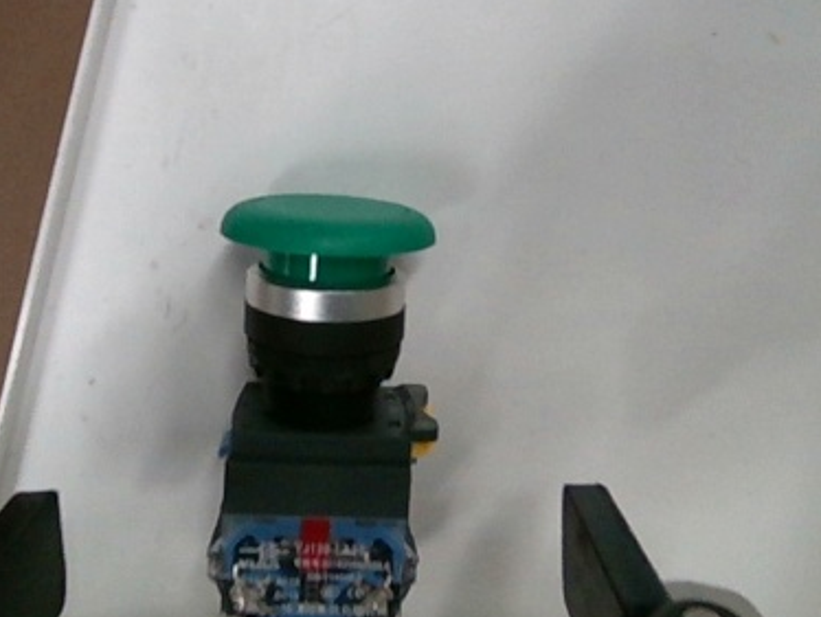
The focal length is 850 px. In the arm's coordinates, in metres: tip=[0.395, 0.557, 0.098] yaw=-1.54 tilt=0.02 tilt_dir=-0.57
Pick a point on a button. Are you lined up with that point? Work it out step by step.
Button: pixel (323, 394)
Spot straight below the gripper: (313, 505)
Error right in the picture ≈ 0.003 m
Error up in the picture ≈ 0.026 m
Picture right, in the arm's axes = (cos(yaw), sin(yaw)) = (cos(-1.54), sin(-1.54)) = (0.031, -1.000)
Picture up, in the arm's axes = (-sin(yaw), cos(yaw)) = (1.000, 0.031)
Move = error right · picture right + error up · picture up = 0.003 · (0.031, -1.000) + 0.026 · (1.000, 0.031) = (0.026, -0.002) m
Goal = tip + move = (0.395, 0.557) + (0.026, -0.002) = (0.421, 0.555) m
Length of the move = √(0.026² + (-0.002)²) = 0.026 m
Lined up (within 0.02 m)? 0.026 ≥ 0.02, so no
